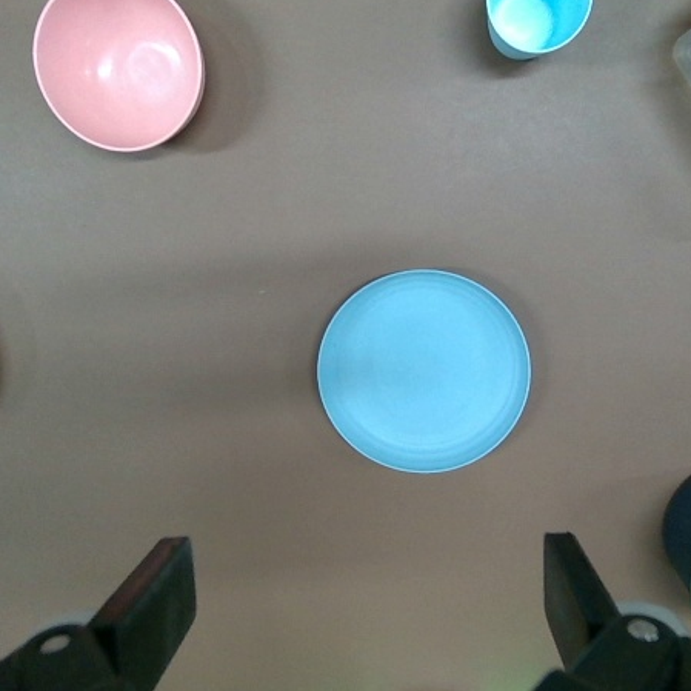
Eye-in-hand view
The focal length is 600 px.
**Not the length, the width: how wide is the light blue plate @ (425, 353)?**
approximately 20.2 cm

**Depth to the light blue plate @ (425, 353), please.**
approximately 57.6 cm

